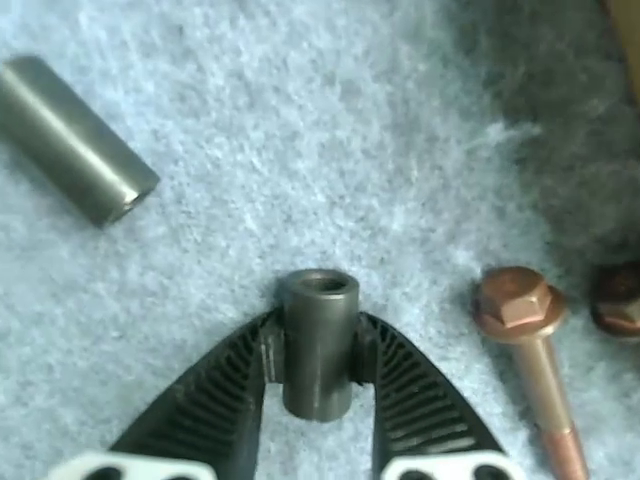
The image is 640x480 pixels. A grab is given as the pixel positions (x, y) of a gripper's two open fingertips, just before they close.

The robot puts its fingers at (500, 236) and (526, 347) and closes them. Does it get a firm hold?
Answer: Yes

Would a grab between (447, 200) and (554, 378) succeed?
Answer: Yes

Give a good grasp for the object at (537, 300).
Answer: [[484, 237], [528, 348]]

